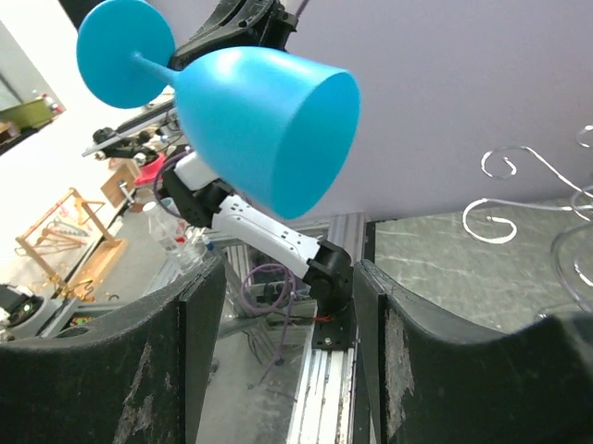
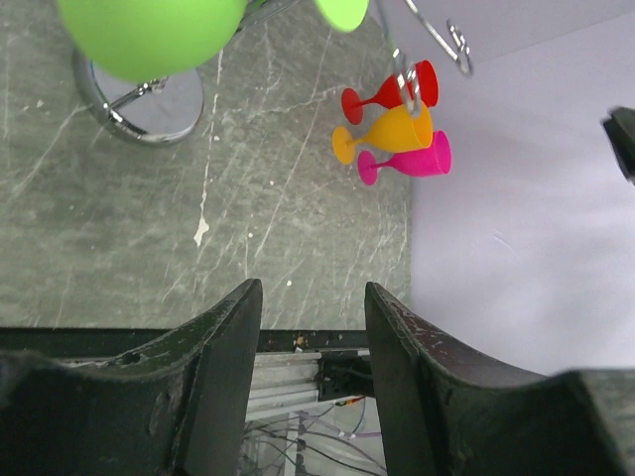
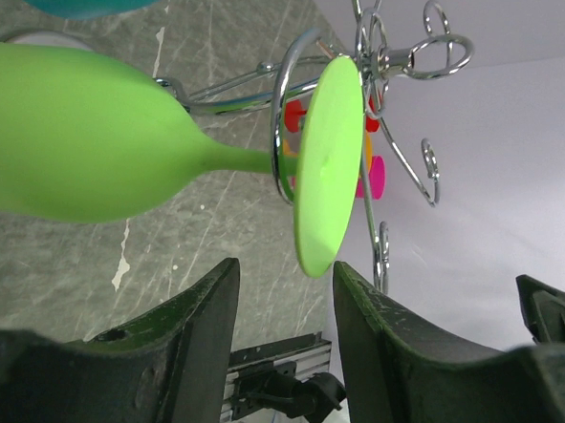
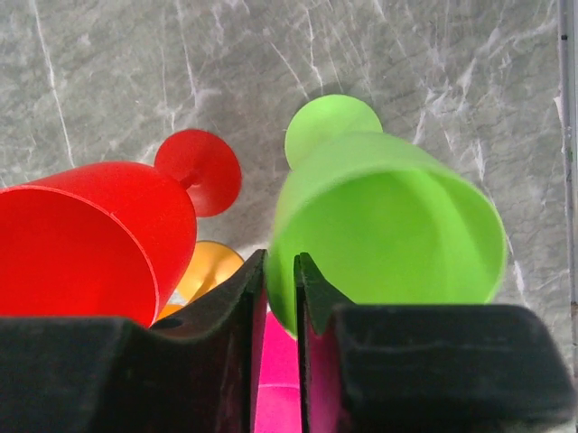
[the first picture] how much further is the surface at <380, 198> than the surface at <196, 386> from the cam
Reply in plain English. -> Depth-wise, the surface at <380, 198> exceeds the surface at <196, 386> by 31.3 inches.
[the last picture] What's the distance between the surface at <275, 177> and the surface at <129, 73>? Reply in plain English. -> The actual distance between the surface at <275, 177> and the surface at <129, 73> is close to 5.5 inches.
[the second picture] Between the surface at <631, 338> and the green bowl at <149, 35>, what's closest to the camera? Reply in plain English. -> Of the surface at <631, 338> and the green bowl at <149, 35>, the camera is closer to the green bowl at <149, 35>.
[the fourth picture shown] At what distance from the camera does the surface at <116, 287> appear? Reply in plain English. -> The scene depth at the surface at <116, 287> is 7.6 inches.
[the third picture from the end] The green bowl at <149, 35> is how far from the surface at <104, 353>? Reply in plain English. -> The real-world distance between the surface at <104, 353> and the green bowl at <149, 35> is approximately 13.0 inches.
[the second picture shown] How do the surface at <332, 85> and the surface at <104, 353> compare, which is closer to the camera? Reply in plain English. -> Between the surface at <104, 353> and the surface at <332, 85>, the nearer to the camera turns out to be the surface at <104, 353>.
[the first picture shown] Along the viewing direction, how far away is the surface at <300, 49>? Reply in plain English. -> The surface at <300, 49> lies at roughly 27.9 inches from the camera.
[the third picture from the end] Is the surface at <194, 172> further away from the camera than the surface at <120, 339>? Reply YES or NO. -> YES
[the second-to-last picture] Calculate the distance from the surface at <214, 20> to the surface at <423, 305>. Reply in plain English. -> The distance separating the surface at <214, 20> and the surface at <423, 305> is roughly 28.4 inches.
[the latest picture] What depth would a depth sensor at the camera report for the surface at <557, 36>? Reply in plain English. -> The distance between the lens and the surface at <557, 36> is 9.2 inches.
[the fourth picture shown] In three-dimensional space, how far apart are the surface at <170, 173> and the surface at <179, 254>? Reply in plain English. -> The surface at <170, 173> and the surface at <179, 254> sit about 5.9 inches from each other.
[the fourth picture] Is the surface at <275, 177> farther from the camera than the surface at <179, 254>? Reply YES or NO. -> YES
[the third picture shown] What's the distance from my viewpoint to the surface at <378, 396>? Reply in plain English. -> The scene depth at the surface at <378, 396> is 3.0 inches.
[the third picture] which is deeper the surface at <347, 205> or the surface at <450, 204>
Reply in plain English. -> Of the surface at <347, 205> and the surface at <450, 204>, the one sitting further away is the surface at <450, 204>.
